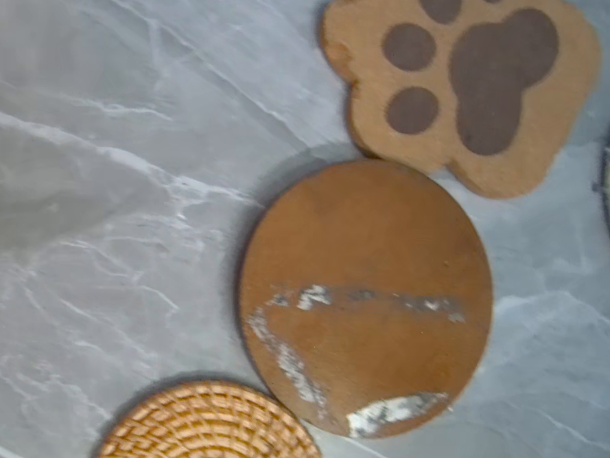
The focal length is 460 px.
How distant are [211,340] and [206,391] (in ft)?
0.066

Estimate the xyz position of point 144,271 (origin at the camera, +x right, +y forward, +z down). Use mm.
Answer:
(-67, 186, 16)

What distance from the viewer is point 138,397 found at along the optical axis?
179mm

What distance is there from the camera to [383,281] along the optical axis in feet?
0.703

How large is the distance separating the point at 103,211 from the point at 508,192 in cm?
17.9

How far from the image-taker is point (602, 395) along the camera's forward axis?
25.9 cm

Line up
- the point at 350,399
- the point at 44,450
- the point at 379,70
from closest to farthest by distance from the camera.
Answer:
the point at 44,450
the point at 350,399
the point at 379,70

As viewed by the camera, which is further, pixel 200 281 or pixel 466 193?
pixel 466 193

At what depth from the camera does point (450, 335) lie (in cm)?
22.3

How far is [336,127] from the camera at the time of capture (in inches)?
8.95

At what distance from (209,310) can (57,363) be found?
0.223 ft

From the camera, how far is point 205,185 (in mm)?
201

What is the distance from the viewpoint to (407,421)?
0.210m

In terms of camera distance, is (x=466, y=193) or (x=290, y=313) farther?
(x=466, y=193)

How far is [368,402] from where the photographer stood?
0.672 feet

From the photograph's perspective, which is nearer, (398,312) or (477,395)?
(398,312)

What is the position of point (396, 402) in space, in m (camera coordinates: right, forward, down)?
(0.035, 0.209, 0.068)

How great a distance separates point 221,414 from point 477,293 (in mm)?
120

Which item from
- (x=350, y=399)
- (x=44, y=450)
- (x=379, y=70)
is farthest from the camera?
(x=379, y=70)

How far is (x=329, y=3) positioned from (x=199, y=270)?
0.421ft

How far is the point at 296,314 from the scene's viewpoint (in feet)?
0.648

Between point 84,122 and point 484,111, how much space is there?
0.177m

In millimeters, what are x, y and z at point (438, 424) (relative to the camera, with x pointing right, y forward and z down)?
(56, 229, 82)
